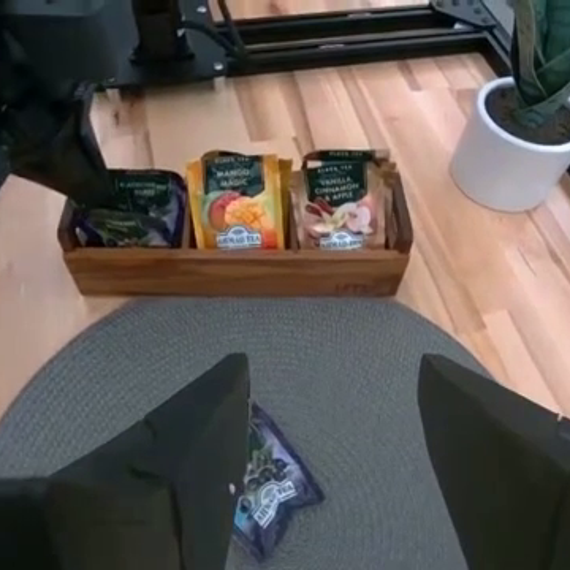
- the wooden tray at (192,271) left/right from fingers (millimetres): left: 84
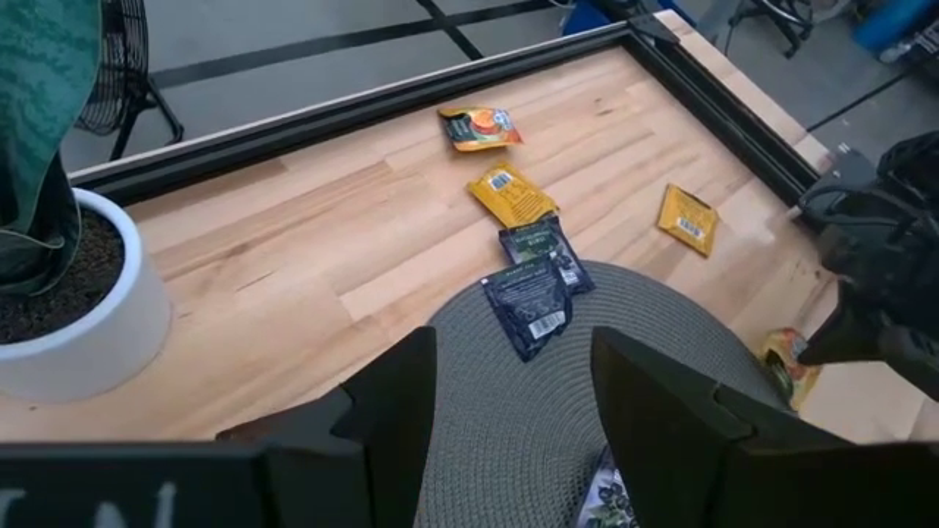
- the dark sachet at (525,291) left/right from fingers (millimetres): right: 31
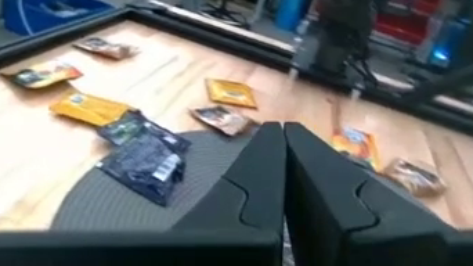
- the dark sachet at (143,165) left/right from fingers (millimetres): left: 97
